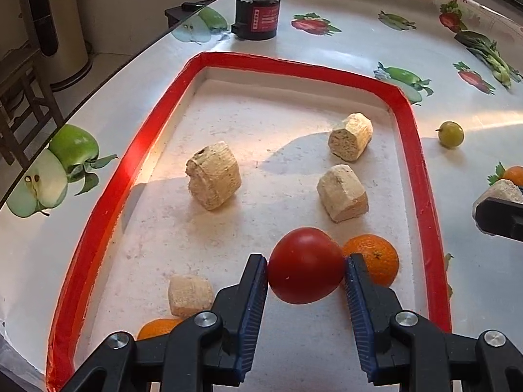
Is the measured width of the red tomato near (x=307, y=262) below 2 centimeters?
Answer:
No.
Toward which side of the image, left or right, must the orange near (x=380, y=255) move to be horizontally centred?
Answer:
Left.
